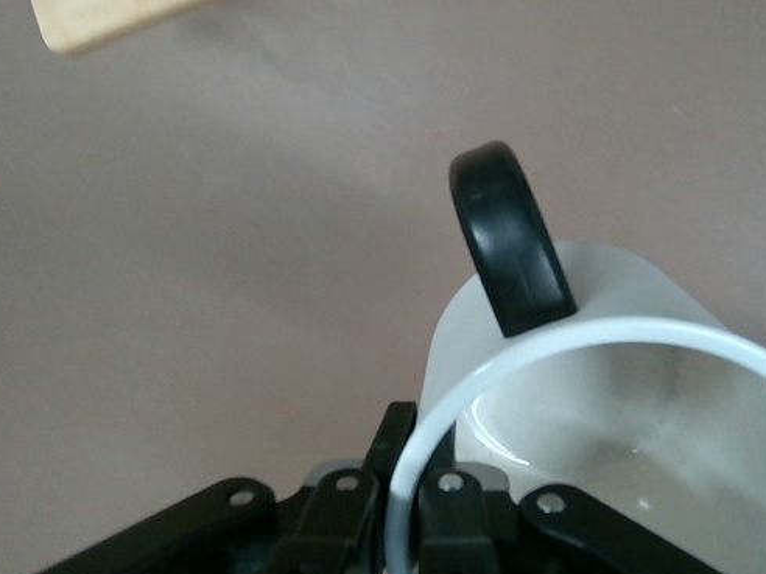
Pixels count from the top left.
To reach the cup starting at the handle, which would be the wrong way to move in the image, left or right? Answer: Left.
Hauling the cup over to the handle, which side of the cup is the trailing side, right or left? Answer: Right.
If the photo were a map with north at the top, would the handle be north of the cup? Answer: Yes.
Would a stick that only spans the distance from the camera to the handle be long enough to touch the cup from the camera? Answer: No.
